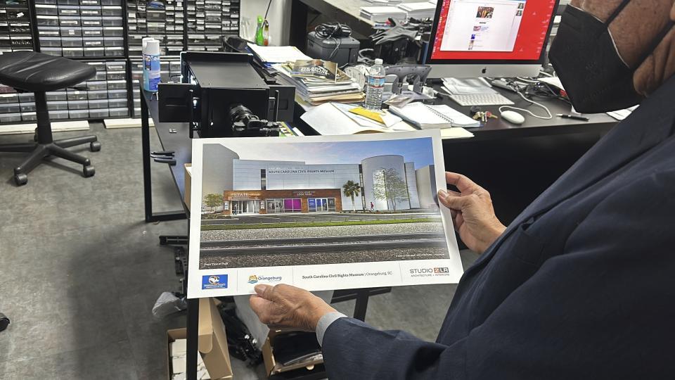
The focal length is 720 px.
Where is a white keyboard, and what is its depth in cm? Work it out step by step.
Pixel: (481, 99)
Endpoints: (450, 98), (513, 103)
Span in pixels = sqrt((513 - 450)**2 + (103 - 98)**2) = 63 px
Physical span ~ 27.0 cm
Distance from the camera = focal length * physical span / span in pixels = 720 * 27.0 / 63 = 308.6 cm
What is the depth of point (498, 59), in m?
3.050
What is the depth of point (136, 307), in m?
2.792
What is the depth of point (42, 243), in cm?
306.6
